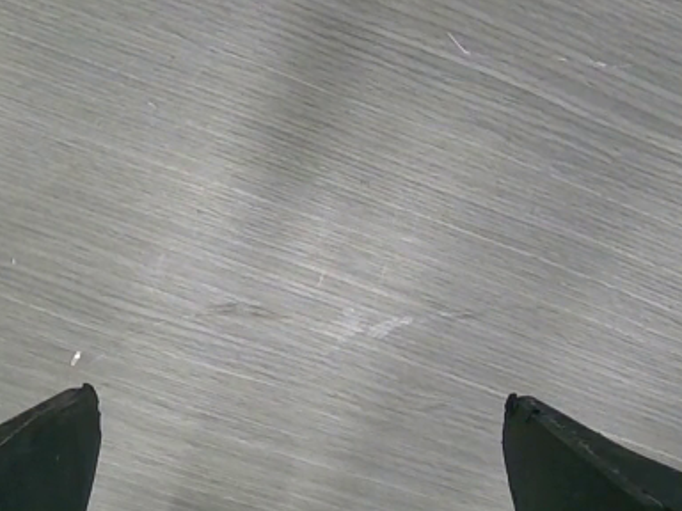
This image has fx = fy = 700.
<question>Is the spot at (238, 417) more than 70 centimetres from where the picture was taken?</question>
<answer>No.</answer>
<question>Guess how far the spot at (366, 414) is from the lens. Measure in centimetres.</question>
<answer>Roughly 34.3 centimetres.</answer>
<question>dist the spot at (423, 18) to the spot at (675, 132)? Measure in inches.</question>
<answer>My estimate is 4.7 inches.</answer>
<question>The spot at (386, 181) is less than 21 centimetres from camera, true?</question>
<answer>No.</answer>
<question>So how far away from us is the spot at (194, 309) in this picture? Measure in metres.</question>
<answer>It's 0.324 metres away.</answer>
